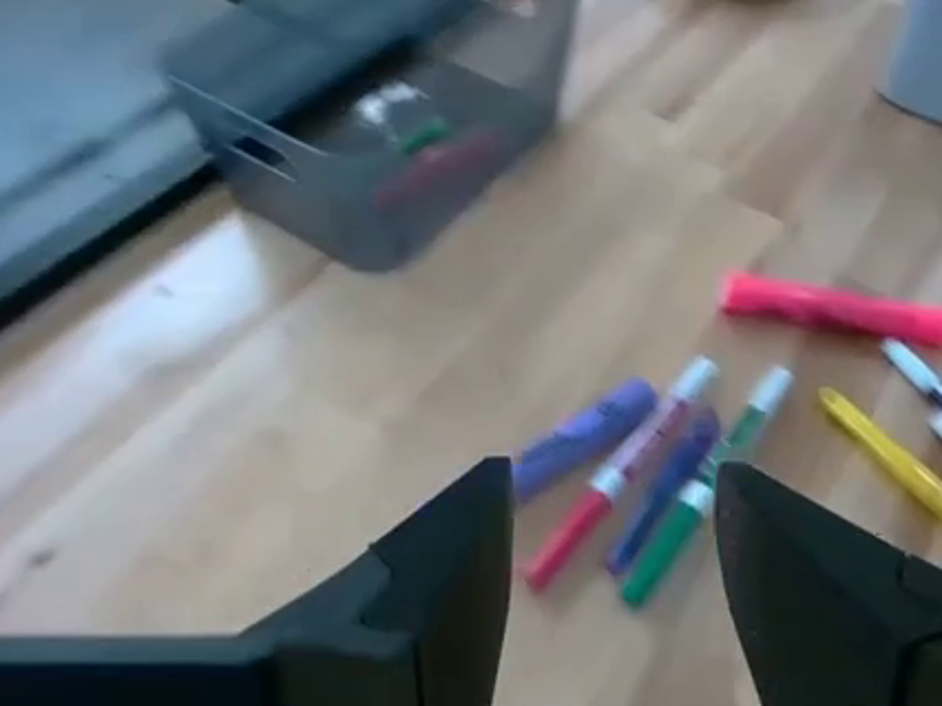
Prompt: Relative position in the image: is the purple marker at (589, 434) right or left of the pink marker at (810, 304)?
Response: left

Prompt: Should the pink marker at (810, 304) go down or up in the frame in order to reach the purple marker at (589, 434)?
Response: down

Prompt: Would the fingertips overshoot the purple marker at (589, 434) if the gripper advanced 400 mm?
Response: yes

